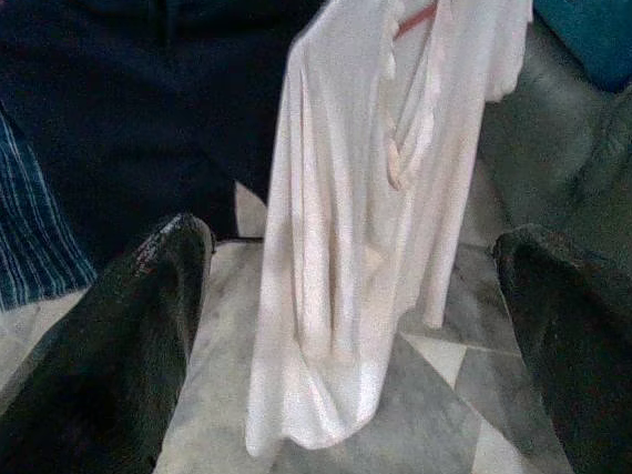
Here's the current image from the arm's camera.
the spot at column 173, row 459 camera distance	763 millimetres
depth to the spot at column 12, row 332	924 millimetres
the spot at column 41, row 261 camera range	486 millimetres
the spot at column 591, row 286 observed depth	71 millimetres
